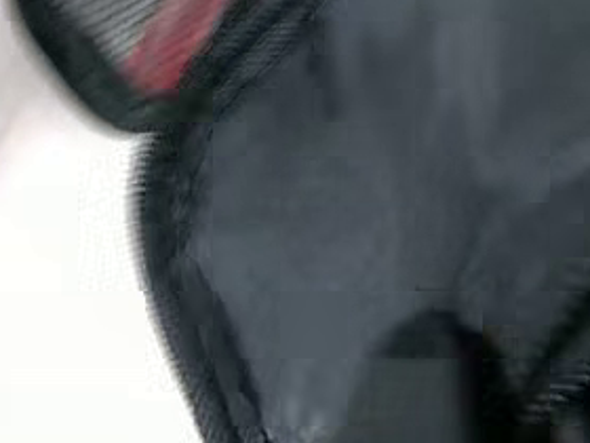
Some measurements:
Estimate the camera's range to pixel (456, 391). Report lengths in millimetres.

71 mm

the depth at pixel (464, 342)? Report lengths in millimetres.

80 mm

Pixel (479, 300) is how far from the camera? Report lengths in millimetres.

93 mm

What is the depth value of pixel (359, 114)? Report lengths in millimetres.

134 mm

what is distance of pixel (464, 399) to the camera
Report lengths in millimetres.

70 mm

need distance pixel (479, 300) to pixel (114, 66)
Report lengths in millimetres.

139 mm

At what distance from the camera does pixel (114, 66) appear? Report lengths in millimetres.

208 mm

